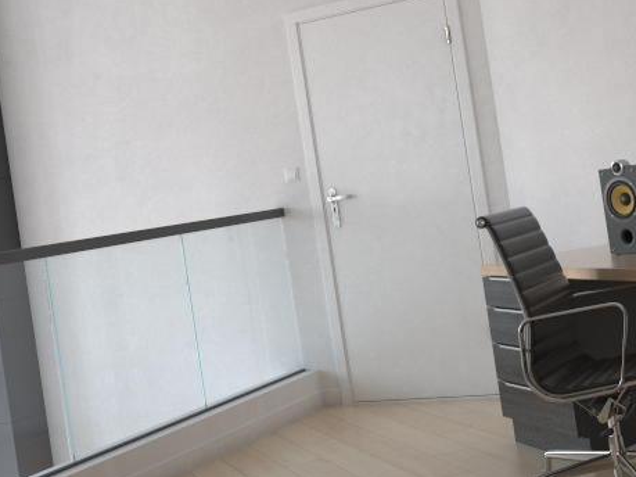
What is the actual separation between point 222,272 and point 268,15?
4.88ft

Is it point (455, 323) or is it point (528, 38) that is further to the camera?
point (455, 323)

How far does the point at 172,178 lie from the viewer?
7.02 metres

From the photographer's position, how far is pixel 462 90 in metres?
6.18

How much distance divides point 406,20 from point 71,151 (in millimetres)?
2285

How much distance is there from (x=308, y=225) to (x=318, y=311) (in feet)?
1.54

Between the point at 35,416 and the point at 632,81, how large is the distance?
271 centimetres

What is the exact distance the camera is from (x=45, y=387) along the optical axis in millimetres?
4857

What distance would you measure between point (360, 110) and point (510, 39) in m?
0.94

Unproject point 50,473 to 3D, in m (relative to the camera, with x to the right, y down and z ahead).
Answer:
(-1.05, 0.92, 4.82)

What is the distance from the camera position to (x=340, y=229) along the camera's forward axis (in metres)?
6.57

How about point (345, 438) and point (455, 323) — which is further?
point (455, 323)

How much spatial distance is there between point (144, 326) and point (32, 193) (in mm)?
2332

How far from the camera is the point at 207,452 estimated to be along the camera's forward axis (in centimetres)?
564

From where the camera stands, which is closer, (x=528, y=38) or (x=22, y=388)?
(x=22, y=388)

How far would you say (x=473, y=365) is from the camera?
248 inches

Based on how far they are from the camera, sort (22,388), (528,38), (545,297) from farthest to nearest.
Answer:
1. (528,38)
2. (22,388)
3. (545,297)

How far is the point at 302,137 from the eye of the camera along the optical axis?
6.61 m

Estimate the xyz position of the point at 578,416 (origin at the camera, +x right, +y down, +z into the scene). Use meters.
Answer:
(0.96, 0.65, 4.60)

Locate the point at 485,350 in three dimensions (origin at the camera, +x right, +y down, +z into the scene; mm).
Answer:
(843, 561, 6271)

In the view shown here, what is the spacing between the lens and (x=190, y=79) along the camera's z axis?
272 inches

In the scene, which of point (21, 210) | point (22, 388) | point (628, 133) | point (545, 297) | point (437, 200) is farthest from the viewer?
point (21, 210)

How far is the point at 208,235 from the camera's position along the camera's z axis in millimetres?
6050
